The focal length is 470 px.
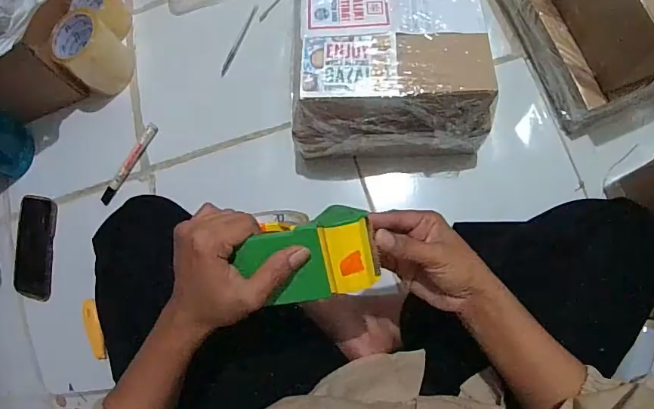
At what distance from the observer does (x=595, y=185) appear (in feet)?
2.033

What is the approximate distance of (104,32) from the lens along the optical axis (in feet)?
2.011

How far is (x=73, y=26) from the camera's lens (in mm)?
616

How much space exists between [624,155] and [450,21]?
15.12 inches

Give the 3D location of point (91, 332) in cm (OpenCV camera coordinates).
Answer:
(-36.4, 21.0, 63.8)

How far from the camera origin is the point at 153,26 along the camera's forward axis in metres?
0.724

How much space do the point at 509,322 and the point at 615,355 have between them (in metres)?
0.230

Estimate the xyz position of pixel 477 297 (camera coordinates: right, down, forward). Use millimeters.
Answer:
(124, 82, 377)

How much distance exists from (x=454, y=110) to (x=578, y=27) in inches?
9.34

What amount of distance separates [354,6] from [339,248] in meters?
0.302

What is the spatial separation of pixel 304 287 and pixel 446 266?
4.58 inches

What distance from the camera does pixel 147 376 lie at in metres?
0.350

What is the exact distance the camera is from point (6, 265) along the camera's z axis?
0.665 metres

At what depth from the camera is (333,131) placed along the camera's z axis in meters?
0.548

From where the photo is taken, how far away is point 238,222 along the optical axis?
34.6cm

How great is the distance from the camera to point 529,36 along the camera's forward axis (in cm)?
62.7

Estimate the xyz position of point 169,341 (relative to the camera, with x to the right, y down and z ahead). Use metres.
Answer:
(-0.125, 0.112, 0.345)
